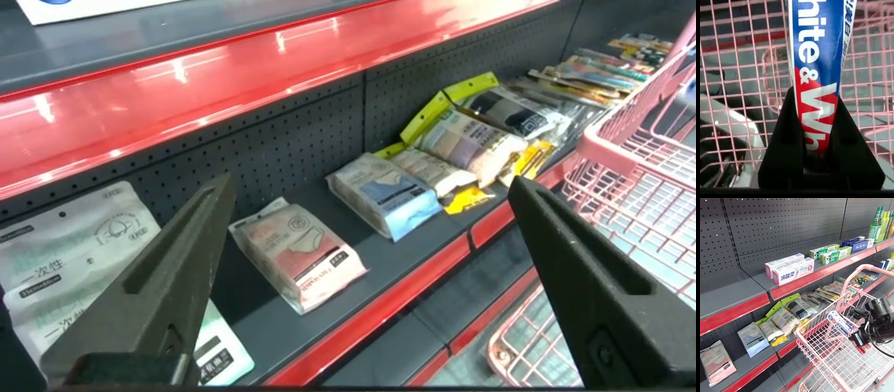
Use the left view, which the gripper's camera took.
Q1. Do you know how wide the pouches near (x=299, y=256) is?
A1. 12.0 centimetres

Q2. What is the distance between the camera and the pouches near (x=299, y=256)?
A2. 52.2 centimetres

